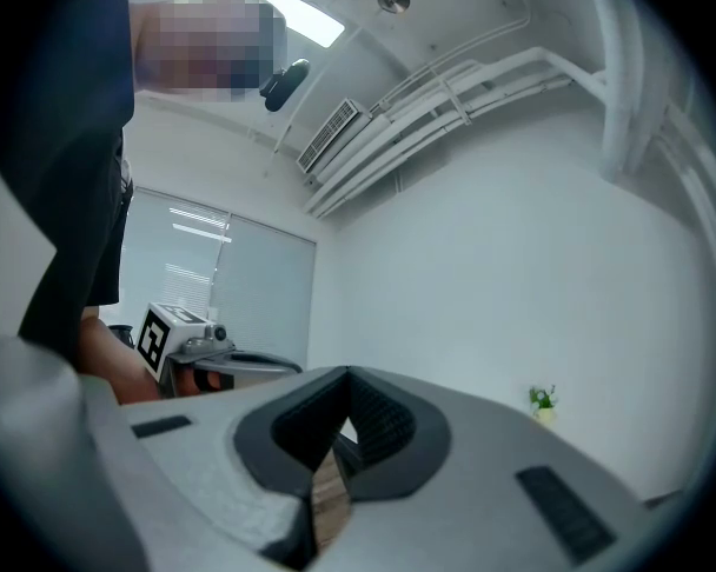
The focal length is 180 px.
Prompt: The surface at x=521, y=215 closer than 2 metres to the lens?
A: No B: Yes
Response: B

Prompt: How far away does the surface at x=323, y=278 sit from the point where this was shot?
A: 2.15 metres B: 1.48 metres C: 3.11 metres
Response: A

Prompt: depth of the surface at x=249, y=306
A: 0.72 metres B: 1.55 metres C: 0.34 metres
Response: B

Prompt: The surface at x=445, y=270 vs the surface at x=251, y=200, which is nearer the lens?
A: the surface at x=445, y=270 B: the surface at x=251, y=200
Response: A

